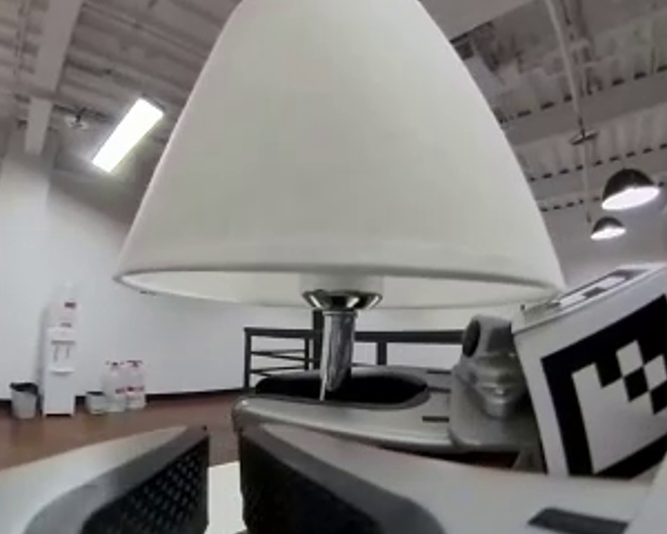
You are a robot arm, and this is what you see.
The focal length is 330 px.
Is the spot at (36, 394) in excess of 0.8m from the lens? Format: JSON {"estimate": true}
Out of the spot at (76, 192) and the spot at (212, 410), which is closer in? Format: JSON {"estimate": "spot at (76, 192)"}
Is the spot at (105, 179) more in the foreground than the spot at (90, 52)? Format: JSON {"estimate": false}
